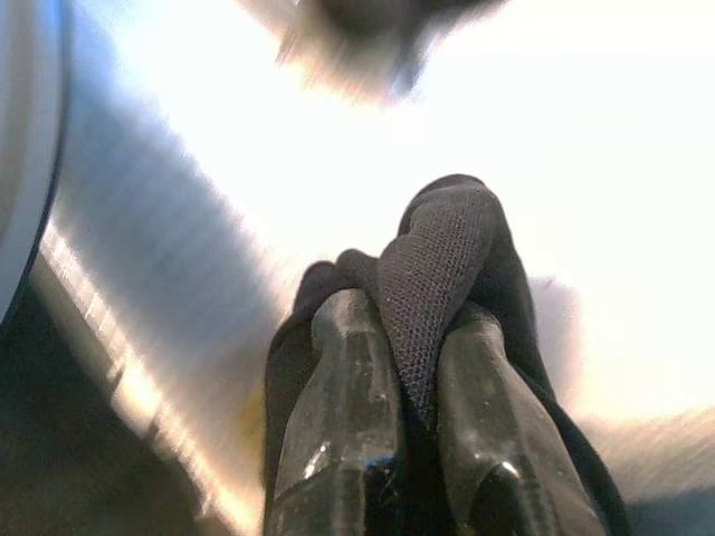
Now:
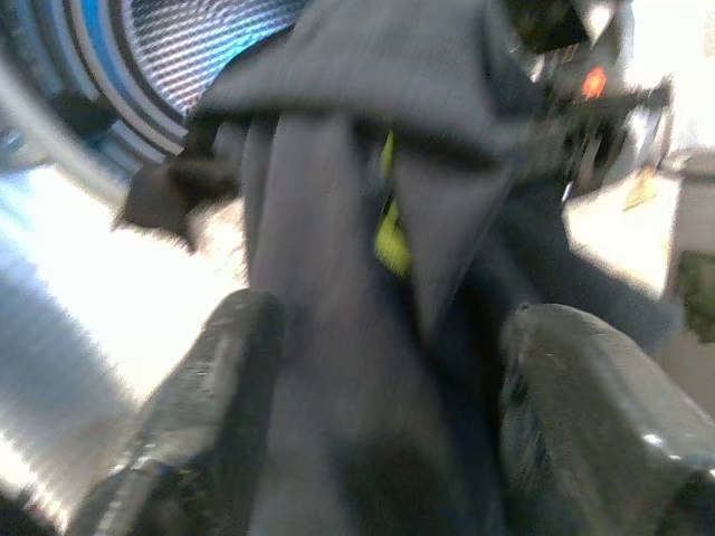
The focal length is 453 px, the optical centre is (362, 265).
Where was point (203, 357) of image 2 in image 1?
on the gripper
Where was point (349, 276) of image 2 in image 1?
moved
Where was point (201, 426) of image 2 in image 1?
on the gripper
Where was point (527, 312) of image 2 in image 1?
on the gripper
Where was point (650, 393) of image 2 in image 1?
on the gripper
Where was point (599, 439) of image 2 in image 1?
on the gripper
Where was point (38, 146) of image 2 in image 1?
out of view
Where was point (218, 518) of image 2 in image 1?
on the gripper
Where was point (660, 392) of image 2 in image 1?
on the gripper
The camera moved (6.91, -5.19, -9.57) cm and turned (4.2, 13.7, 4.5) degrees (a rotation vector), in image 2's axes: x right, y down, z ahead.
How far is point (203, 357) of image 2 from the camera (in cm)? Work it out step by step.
Match in image 1: it moves with the camera, so can't triangulate
Depth by eye ≈ 6.7 cm
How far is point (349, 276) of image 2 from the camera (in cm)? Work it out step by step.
Match in image 1: it moved, so can't triangulate
Depth by eye ≈ 10.6 cm
